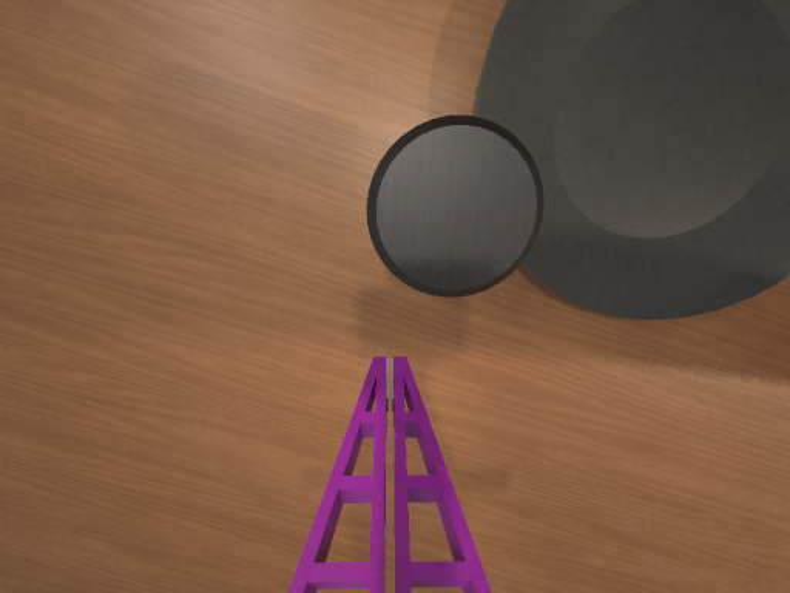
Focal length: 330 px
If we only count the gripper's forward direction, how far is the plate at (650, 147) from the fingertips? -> 5.9 in
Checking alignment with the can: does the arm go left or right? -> right
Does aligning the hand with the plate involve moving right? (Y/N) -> Y
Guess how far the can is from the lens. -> 4.7 in
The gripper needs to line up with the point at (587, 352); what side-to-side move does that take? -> right: 6.1 in
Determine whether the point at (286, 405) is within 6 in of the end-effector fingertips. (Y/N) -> N
